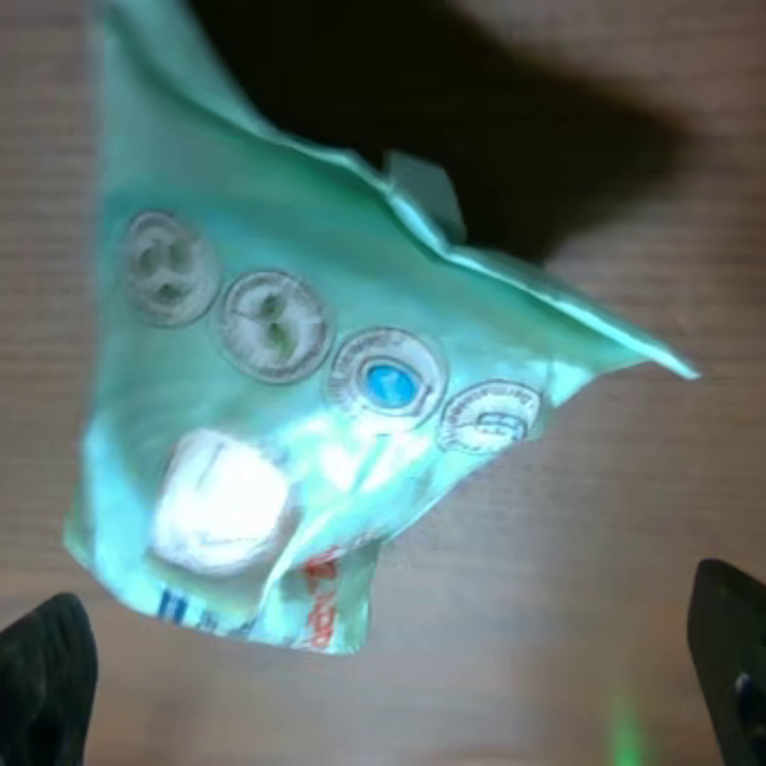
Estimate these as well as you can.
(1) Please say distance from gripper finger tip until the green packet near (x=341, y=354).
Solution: About 4.0 centimeters.
